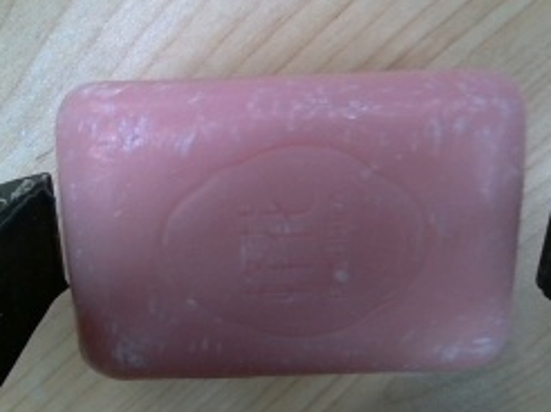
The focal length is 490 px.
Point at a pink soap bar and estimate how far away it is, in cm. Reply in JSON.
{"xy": [290, 207], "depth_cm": 6.9}
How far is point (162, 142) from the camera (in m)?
0.068
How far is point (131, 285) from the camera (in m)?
0.071
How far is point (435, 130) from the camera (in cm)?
6.8
